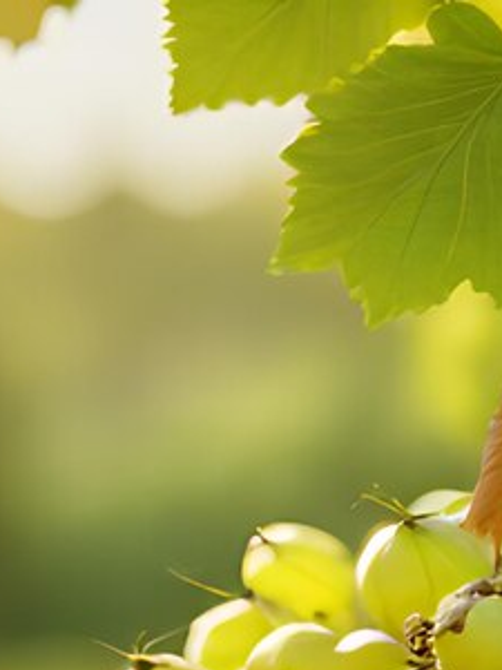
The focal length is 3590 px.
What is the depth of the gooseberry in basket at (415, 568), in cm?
56.9
